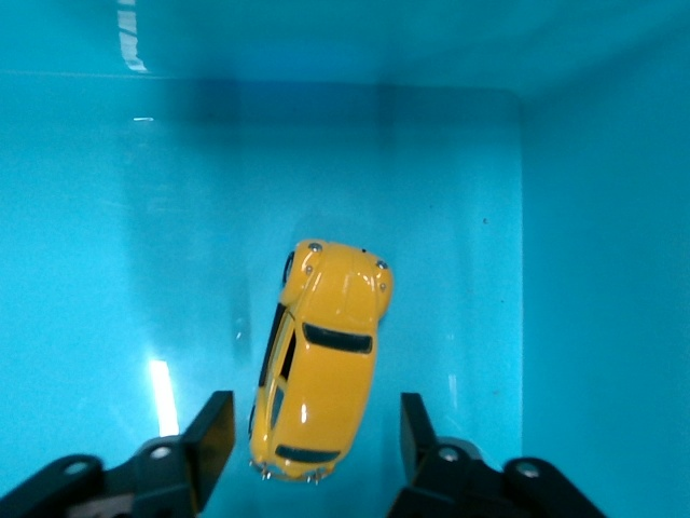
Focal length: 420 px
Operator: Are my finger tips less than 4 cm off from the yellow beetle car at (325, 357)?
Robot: Yes
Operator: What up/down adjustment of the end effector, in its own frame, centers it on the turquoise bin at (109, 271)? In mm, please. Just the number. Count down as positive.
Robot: -52
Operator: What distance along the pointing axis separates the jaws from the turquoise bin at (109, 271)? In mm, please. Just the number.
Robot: 26
